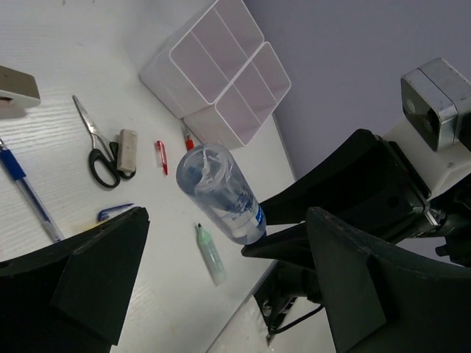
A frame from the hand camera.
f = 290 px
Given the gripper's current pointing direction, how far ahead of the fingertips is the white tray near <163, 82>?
About 28.8 cm.
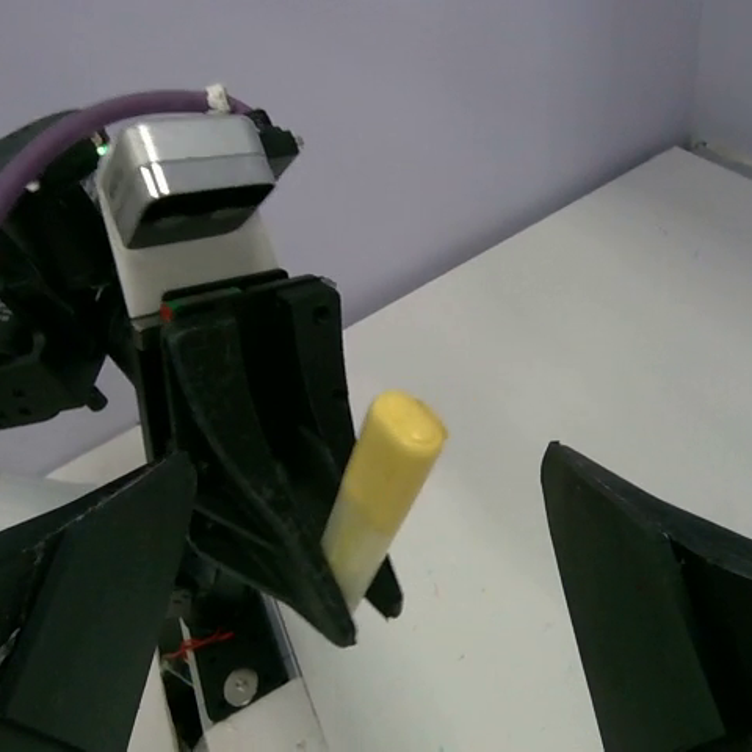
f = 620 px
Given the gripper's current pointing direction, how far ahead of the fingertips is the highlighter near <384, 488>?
About 0.9 cm.
